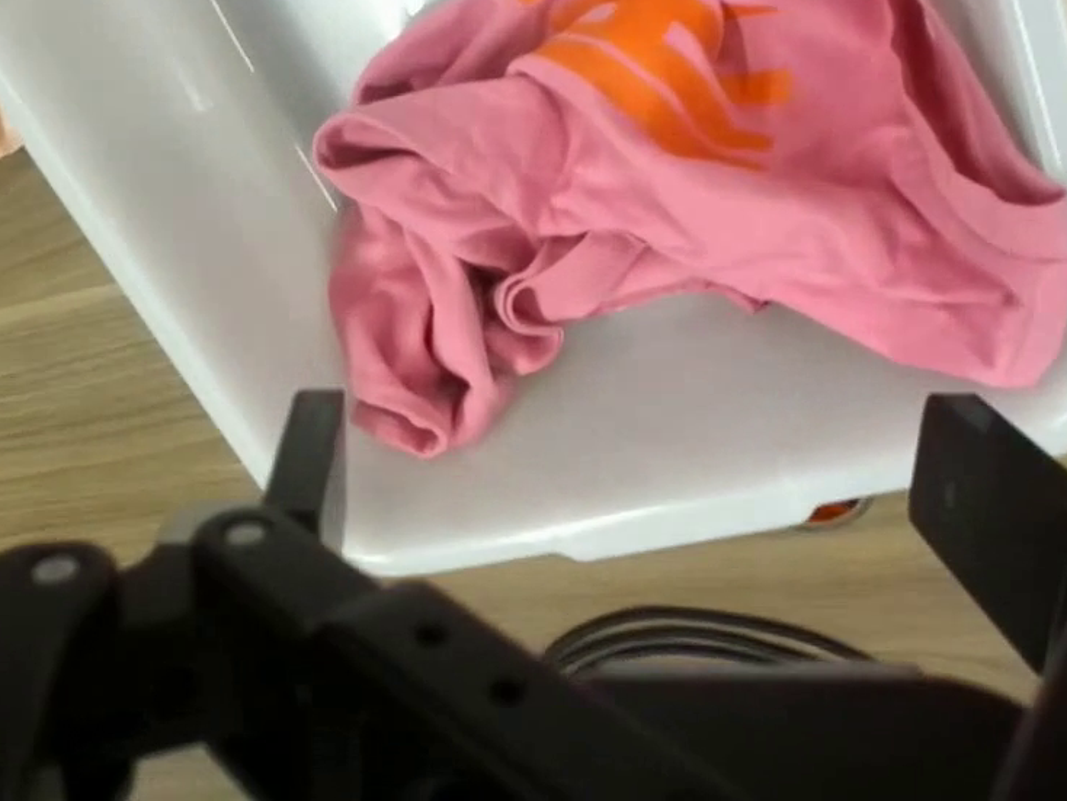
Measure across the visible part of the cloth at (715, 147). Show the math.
True span ≈ 18.3 cm
Edges: (341, 191), (997, 114)
Apparent span = √((997 − 341)² + (191 − 114)²) = 661 px
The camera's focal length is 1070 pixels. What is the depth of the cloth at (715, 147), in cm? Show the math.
Depth = focal length × true span ÷ apparent span = 1070 × 18.3 ÷ 661 = 29.6 cm
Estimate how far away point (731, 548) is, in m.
0.462
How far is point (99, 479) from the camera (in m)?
0.553
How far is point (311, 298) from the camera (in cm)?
40.0
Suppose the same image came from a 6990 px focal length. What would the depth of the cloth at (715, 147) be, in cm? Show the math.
Depth = focal length × true span ÷ apparent span = 6990 × 18.3 ÷ 661 = 193.5 cm
